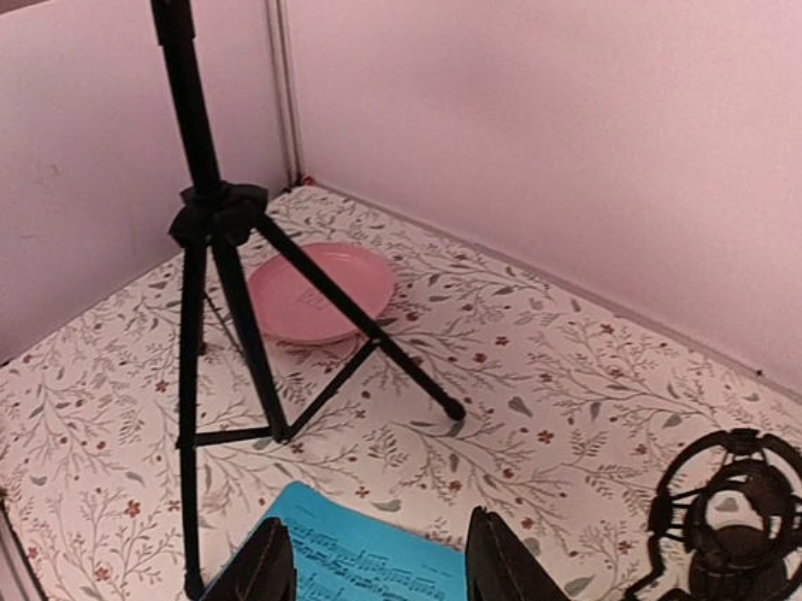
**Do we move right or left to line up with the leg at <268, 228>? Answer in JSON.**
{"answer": "left"}

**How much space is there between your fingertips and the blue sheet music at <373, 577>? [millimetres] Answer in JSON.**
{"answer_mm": 323}

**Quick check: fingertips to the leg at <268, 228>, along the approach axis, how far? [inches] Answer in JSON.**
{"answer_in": 9.4}

